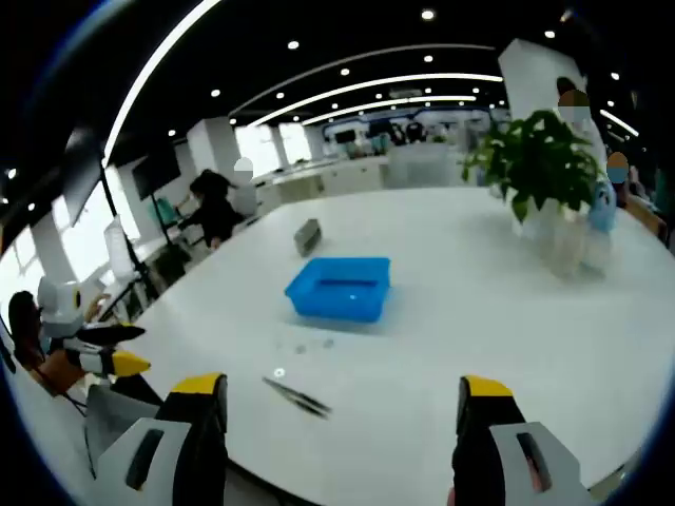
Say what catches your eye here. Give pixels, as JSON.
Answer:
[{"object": "green leafy potted plant", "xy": [538, 153]}]

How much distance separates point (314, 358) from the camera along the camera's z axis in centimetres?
30.6

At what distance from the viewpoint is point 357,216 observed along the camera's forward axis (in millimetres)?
784

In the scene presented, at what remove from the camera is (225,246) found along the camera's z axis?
0.853 m

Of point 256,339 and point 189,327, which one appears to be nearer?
point 256,339

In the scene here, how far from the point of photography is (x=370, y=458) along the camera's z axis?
0.170 m

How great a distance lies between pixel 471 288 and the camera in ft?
1.170

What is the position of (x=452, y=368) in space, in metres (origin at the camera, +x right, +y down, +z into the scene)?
(0.145, 0.130, 0.241)

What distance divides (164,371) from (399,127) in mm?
5553

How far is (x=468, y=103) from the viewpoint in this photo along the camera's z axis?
3.555 m

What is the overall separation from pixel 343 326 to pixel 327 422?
0.162m

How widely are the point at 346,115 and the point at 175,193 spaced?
4243 millimetres

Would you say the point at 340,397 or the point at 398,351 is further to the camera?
the point at 398,351

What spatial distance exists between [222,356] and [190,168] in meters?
4.421

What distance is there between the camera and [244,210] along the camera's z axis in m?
1.951

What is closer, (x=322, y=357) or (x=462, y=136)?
(x=322, y=357)

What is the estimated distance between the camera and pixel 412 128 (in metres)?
4.202

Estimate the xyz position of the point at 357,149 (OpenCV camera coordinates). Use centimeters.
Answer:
(37.7, -274.4, 464.5)
